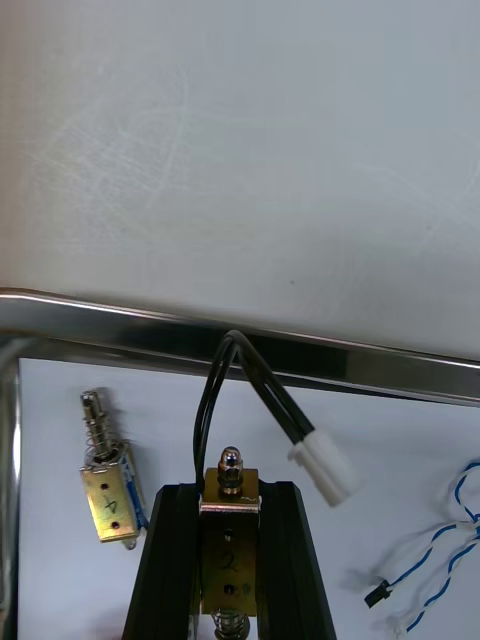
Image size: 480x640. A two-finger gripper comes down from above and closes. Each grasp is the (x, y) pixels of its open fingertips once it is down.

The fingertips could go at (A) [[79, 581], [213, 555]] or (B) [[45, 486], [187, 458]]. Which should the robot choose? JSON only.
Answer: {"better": "B", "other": "misses"}

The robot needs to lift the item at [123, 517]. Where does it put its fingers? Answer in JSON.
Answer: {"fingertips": [[60, 468], [160, 444]]}

